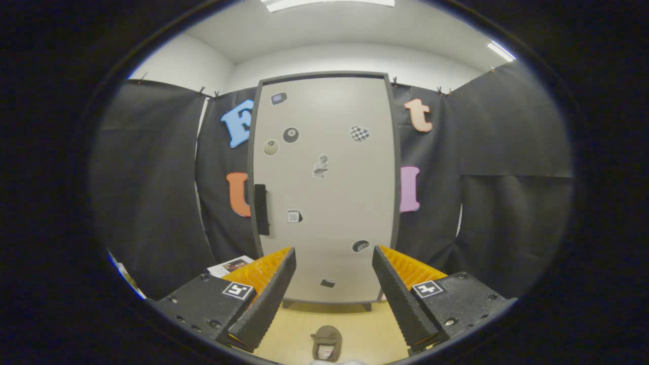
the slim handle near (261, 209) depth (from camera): 44 cm
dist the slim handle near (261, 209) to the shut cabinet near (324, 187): 20 cm
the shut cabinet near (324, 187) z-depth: 42 cm
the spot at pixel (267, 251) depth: 45 cm
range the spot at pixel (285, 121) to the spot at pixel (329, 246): 42 cm
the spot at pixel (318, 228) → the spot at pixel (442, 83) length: 144 cm
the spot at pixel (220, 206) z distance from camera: 89 cm
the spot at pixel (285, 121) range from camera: 43 cm
